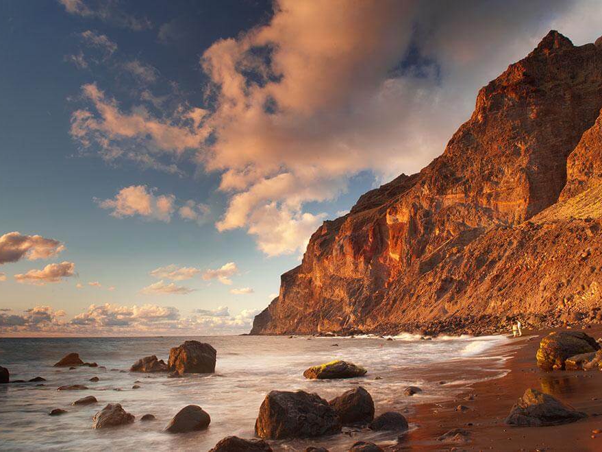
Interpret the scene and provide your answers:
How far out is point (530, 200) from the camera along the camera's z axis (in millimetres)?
54998

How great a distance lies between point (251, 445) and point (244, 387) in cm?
1068

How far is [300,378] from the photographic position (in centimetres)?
1830

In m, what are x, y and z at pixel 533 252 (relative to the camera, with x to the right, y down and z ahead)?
(26.78, 3.07, 44.71)

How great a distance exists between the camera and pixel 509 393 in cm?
954

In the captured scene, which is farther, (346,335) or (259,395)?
(346,335)

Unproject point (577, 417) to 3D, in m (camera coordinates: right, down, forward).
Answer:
(4.50, 3.12, 6.33)

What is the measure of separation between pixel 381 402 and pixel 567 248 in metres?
38.2

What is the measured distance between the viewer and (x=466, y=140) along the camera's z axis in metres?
68.6

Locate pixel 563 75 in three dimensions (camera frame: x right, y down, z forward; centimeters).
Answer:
(4176, -2396, 6181)

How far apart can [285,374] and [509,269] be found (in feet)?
121

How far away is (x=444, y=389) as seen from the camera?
1191 cm

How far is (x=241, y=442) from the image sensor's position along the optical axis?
6.80 m

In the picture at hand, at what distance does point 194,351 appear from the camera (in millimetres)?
24453

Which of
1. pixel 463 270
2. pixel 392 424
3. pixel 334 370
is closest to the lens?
pixel 392 424

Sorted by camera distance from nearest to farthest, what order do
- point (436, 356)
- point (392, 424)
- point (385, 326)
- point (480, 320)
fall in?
1. point (392, 424)
2. point (436, 356)
3. point (480, 320)
4. point (385, 326)

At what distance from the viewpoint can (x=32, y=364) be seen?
34.4 metres

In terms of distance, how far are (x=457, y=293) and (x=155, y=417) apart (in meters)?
49.7

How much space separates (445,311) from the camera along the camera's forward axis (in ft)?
176

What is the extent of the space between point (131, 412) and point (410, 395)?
28.2ft

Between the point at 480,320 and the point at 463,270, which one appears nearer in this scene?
the point at 480,320

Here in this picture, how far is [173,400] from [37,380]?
1318 centimetres

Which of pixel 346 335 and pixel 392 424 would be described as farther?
pixel 346 335
